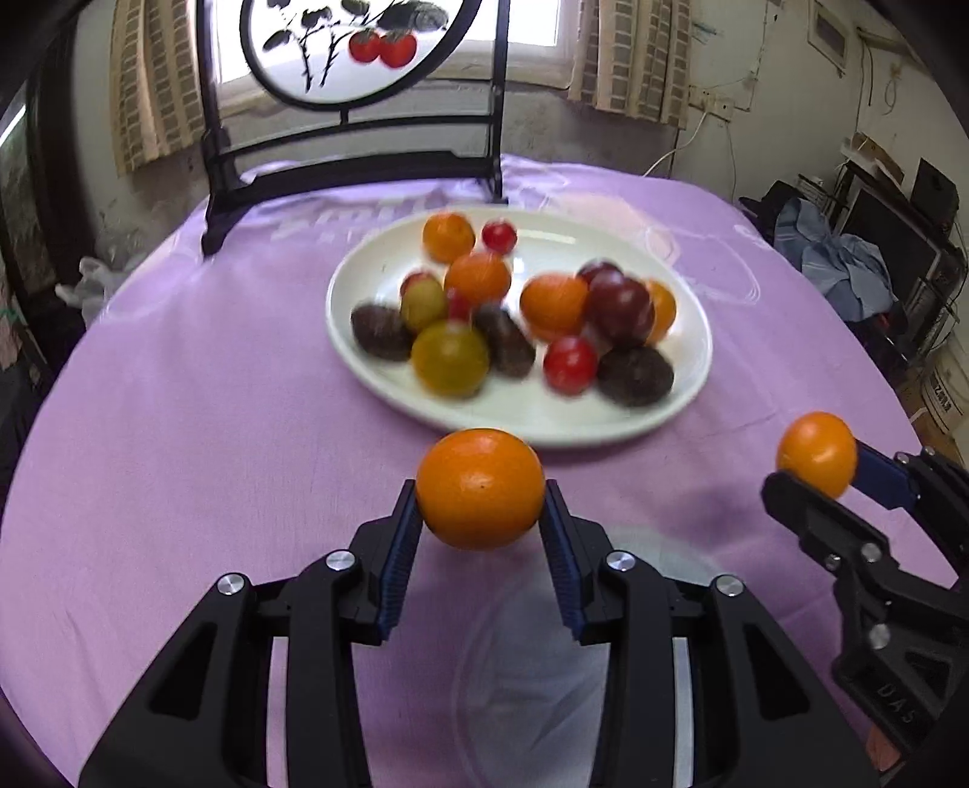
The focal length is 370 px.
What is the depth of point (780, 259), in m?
0.376
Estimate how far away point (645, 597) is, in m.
0.064
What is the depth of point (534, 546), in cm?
15.6
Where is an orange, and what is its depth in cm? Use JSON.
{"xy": [480, 488], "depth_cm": 9.8}
